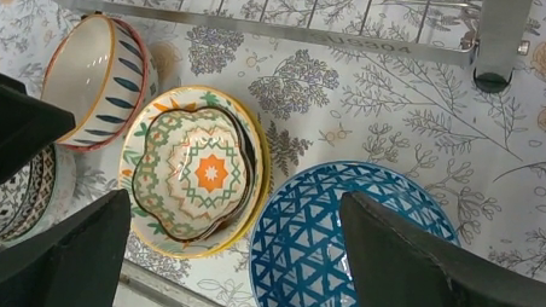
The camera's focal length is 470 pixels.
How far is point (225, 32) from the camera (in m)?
0.420
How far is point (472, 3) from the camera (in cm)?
33.1
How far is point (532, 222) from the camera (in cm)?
29.4
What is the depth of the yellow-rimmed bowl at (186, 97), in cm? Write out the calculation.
Real span: about 11.9 cm
Opposite edges: (194, 86), (194, 258)
Span in the image = 258 - 86 = 172 px
Distance from the camera = focal length * real span / span in the image = 470 * 11.9 / 172 = 32.5 cm
